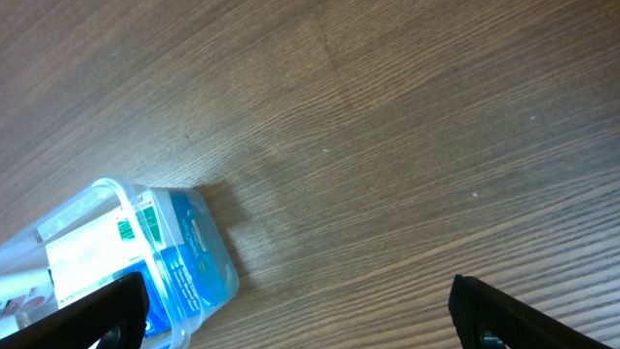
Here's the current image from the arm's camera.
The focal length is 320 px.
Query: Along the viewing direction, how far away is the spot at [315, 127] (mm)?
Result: ~275 mm.
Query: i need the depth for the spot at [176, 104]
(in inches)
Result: ~12.4 in.
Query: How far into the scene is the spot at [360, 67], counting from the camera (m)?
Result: ~0.265 m.
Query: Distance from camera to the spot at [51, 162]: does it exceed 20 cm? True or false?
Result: True.
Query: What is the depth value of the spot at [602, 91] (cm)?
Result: ~21.8 cm.
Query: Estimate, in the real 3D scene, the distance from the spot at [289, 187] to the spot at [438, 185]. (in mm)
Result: ~124 mm.
